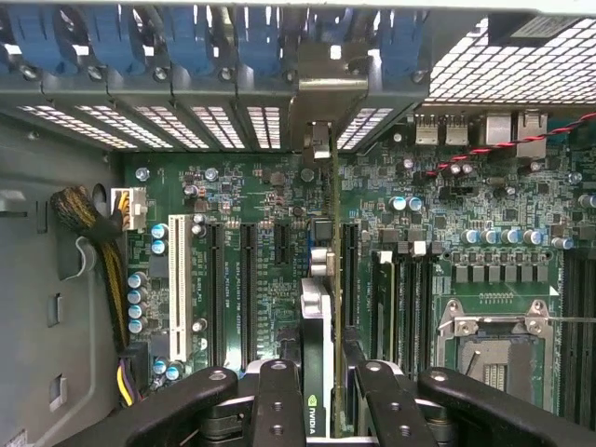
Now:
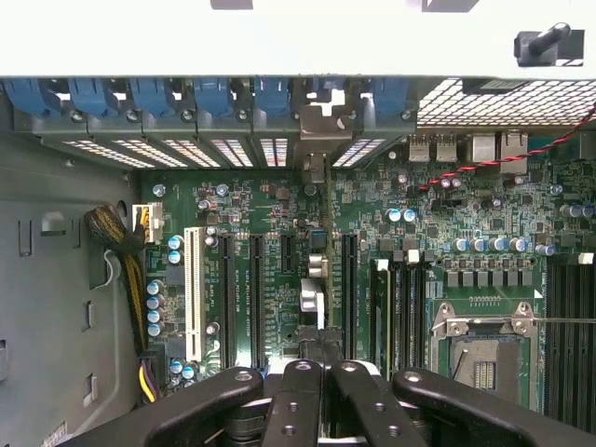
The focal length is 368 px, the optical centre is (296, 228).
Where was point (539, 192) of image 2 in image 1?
[556, 180]
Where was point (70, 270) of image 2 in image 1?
[33, 258]
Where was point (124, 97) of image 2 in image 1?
[86, 51]
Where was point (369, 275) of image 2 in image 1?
[370, 268]
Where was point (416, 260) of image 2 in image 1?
[423, 252]
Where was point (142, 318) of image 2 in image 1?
[122, 314]
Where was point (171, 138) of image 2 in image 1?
[145, 104]
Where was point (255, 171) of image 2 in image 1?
[247, 155]
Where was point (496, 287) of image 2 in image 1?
[509, 283]
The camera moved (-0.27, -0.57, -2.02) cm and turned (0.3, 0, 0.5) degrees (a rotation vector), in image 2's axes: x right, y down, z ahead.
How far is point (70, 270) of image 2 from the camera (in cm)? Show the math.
In image 1: (33, 258)
Lens distortion: small
Corrected for the turn = (33, 258) rotated by (-0.3, 0, -0.5) degrees = (33, 262)
Shift in x = 33 - 70 = -37 px
Pixels from centre = 33 - 296 = -263 px
Depth = (focal length * move right - pixels from centre * move ahead) / shift = (368 * (-0.27) - (-263) * (-2.02)) / (-37) = (-99.36 - 531.26) / (-37) = -630.62 / (-37) = 17.0 cm
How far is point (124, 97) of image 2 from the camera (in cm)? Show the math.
In image 1: (86, 51)
Lens distortion: small
Corrected for the turn = (86, 51) rotated by (-0.3, 0, -0.5) degrees = (85, 55)
Shift in y = 55 - 97 = -42 px
Pixels from centre = 55 - 228 = -173 px
Depth = (focal length * move down - pixels from centre * move ahead) / shift = (368 * (-0.57) - (-173) * (-2.02)) / (-42) = (-209.76 - 349.46) / (-42) = -559.22 / (-42) = 13.3 cm
